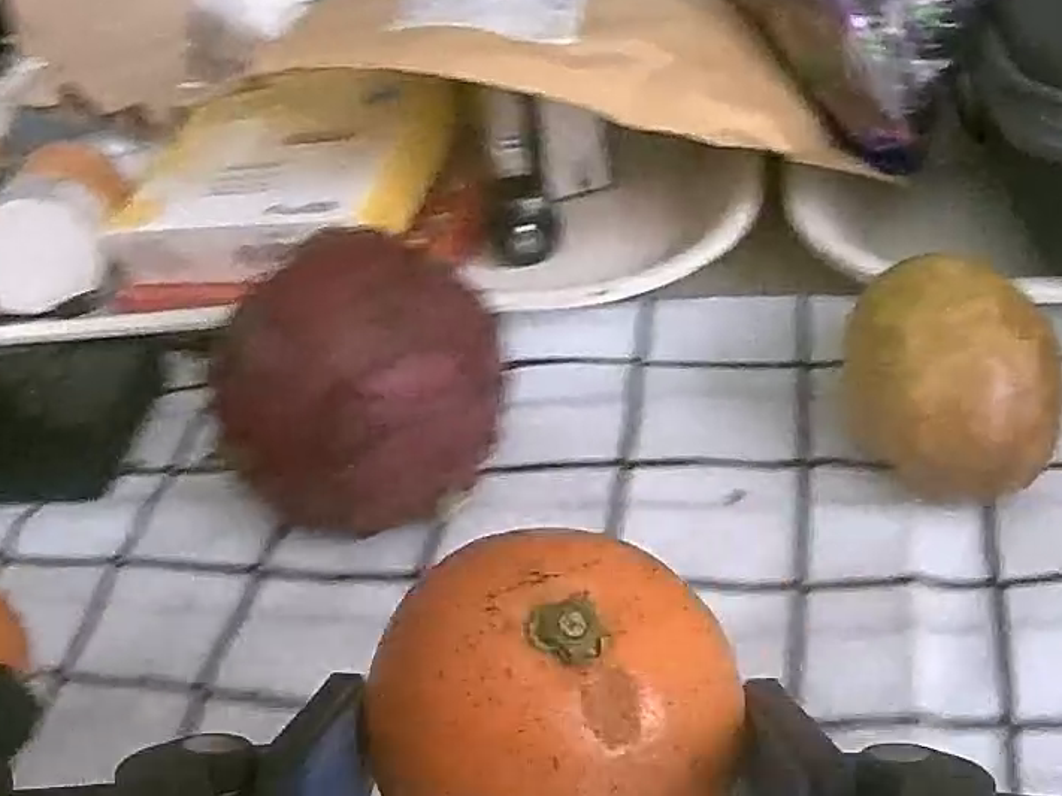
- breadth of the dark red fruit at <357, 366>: 7.1 cm
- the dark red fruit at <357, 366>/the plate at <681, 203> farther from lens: the plate
